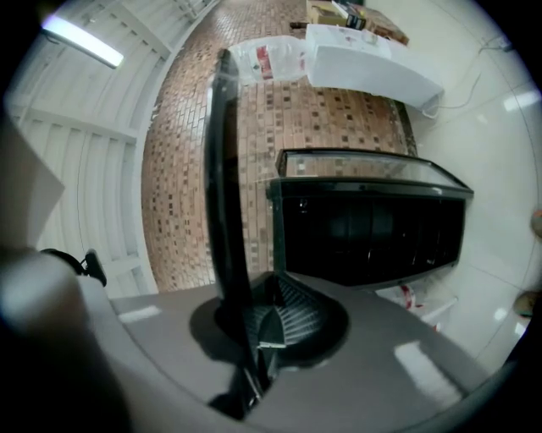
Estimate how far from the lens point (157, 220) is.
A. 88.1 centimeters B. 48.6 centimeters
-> A
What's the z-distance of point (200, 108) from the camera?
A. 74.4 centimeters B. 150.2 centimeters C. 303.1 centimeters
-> A
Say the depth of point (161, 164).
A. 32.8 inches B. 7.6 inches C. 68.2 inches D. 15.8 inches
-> A
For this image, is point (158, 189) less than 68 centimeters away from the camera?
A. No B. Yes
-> A
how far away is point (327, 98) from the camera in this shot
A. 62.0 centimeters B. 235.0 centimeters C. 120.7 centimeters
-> A
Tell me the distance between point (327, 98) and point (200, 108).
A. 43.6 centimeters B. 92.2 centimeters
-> B
